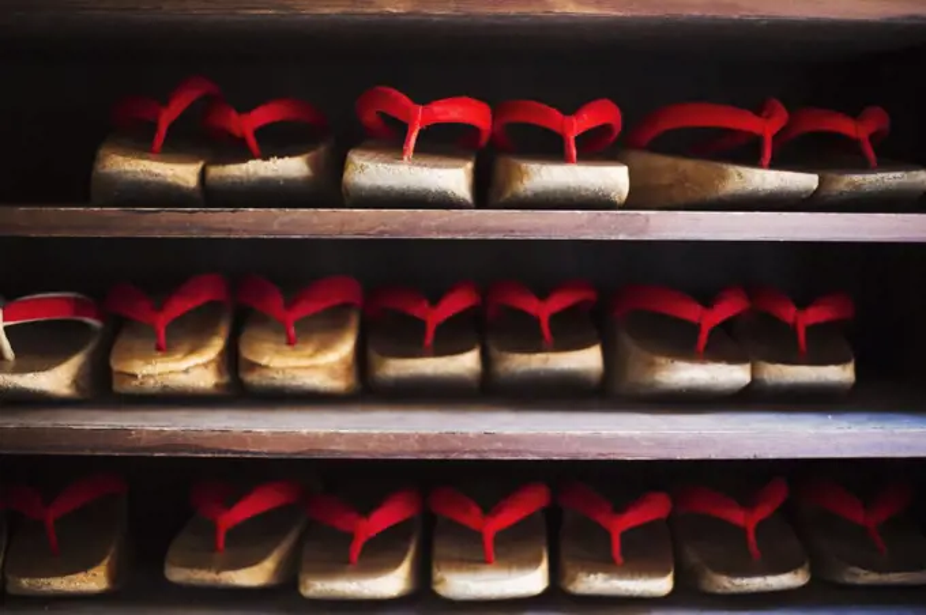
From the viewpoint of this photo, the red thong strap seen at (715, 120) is 102 centimetres away.
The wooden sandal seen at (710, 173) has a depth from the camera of 102 centimetres.
